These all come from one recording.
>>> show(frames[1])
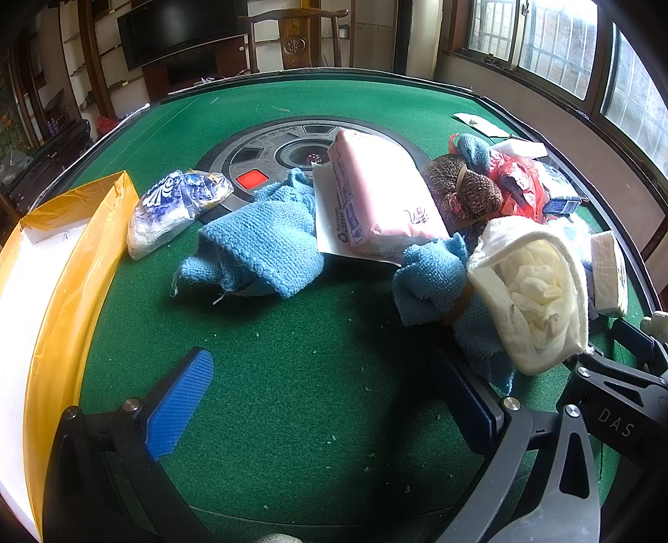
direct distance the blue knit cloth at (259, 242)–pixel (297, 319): 1.7 in
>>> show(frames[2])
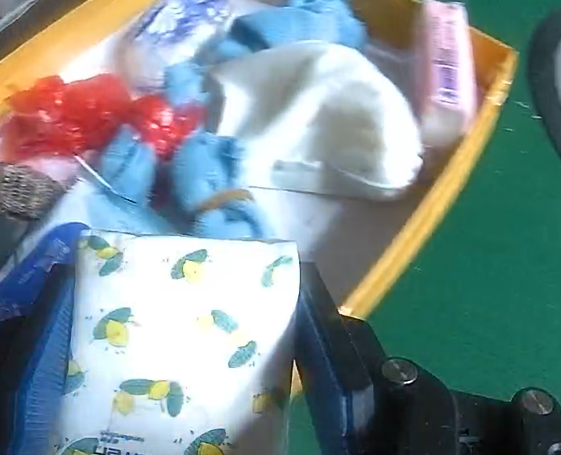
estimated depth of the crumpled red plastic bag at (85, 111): 8.8 in
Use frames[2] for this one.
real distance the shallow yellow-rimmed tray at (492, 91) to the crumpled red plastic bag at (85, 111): 7.7 in
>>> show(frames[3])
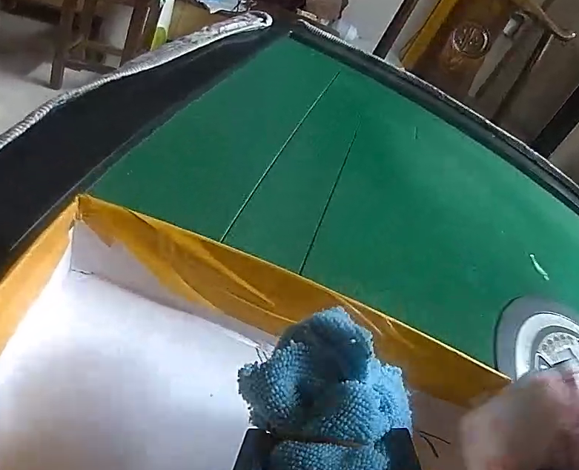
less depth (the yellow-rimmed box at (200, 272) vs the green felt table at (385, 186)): the yellow-rimmed box
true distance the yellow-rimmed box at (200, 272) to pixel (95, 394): 2.6 in
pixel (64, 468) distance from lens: 5.2 in
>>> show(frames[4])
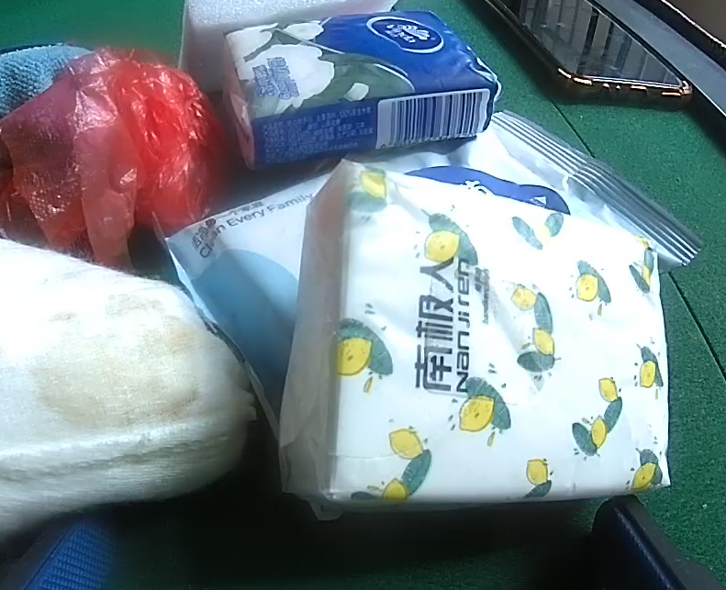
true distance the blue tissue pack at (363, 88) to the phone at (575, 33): 7.0 in
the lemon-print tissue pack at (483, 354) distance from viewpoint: 3.2 in
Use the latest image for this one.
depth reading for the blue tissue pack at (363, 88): 5.5 in
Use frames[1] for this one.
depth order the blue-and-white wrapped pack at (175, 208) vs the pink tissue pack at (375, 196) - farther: the blue-and-white wrapped pack
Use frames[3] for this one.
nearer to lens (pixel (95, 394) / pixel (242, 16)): pixel (95, 394)
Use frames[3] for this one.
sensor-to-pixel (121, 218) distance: 7.1 in
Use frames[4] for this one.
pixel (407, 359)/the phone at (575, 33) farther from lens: the phone at (575, 33)
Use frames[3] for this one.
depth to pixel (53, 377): 6.1 in
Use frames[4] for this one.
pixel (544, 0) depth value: 11.2 in
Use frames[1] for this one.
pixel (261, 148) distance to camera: 9.0 in
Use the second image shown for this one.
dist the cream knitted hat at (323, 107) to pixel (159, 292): 5.3 in
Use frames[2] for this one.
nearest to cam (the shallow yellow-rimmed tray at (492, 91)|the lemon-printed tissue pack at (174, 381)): the lemon-printed tissue pack
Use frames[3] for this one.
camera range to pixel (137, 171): 10.4 in
